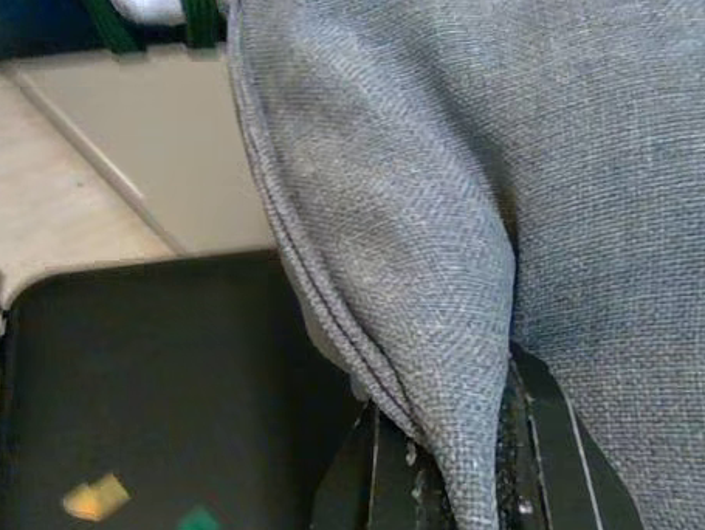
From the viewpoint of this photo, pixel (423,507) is 7.0 centimetres away.
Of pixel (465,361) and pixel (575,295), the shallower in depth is pixel (465,361).
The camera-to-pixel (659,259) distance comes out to 9.6 centimetres.
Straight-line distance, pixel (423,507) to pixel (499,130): 6.3 centimetres.
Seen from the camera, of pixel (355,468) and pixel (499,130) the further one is pixel (499,130).
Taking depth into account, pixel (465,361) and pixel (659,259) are 3.9 centimetres apart.
